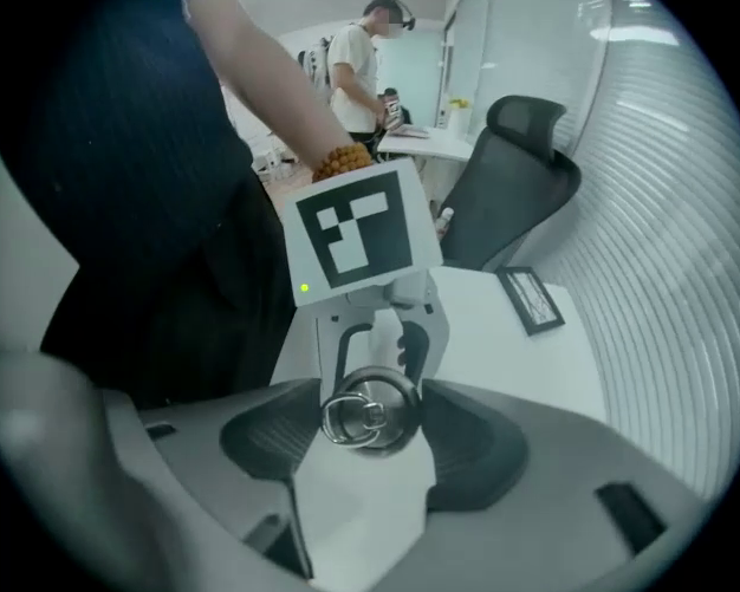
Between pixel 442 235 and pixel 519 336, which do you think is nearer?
pixel 519 336

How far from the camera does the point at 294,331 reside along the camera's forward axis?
26.8 centimetres

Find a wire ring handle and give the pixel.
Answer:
(356, 417)

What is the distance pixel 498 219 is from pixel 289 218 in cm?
61.8

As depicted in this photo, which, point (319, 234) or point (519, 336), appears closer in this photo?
point (319, 234)

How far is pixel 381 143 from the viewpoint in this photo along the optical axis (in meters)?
0.734

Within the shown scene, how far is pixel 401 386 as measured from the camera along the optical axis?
9.1 cm

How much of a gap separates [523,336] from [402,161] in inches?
13.11

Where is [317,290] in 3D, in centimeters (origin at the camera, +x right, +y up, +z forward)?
(-2.8, 0.3, 9.4)

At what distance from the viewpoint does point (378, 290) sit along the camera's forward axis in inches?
4.84

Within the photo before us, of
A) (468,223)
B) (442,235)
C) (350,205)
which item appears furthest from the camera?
(442,235)

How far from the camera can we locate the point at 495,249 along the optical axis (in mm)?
474

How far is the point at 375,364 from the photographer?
24.1 centimetres

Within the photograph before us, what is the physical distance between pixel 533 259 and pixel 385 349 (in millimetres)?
612

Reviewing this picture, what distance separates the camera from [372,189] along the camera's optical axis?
0.073 metres

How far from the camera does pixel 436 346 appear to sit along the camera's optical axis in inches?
5.98

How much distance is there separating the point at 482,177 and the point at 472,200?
0.303ft

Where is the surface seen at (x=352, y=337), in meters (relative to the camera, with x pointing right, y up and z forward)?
(-0.026, -0.062, 0.263)
